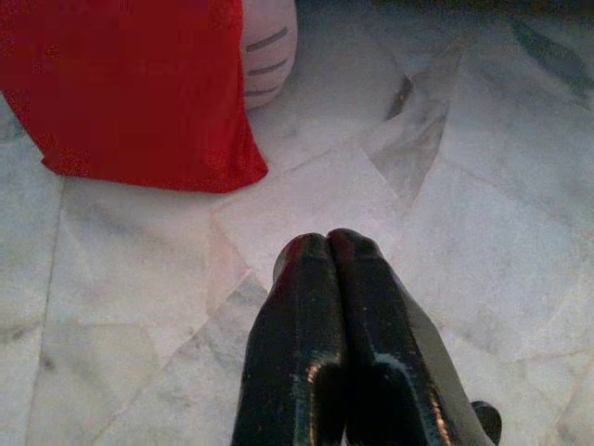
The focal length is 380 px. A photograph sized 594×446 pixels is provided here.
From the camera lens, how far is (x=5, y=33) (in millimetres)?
434

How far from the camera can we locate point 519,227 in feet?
2.29

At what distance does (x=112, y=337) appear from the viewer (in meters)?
0.64

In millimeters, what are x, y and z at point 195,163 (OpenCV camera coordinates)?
(-167, -93, 593)

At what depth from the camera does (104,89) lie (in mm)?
480

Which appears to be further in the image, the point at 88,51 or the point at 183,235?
the point at 183,235

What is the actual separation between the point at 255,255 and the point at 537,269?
519 mm

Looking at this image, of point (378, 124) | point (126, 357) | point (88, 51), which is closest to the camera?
point (88, 51)

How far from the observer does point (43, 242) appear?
0.66 m

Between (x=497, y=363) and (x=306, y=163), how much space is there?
49.3cm

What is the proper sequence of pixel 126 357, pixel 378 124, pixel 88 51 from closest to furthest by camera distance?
pixel 88 51
pixel 126 357
pixel 378 124

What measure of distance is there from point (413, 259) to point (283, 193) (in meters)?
0.26

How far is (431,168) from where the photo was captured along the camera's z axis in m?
0.71

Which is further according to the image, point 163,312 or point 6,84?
point 163,312

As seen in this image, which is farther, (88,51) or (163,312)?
(163,312)

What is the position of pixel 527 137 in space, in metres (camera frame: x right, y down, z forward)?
(0.453, -0.169, 0.742)

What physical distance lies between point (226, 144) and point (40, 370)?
1.616 feet

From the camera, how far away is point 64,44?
435 millimetres

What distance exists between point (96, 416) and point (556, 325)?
81.4 centimetres

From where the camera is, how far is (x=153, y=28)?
417 millimetres

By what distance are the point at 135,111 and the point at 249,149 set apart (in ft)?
0.64

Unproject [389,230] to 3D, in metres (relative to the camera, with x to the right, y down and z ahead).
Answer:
(0.162, 0.015, 0.684)

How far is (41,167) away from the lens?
679 mm
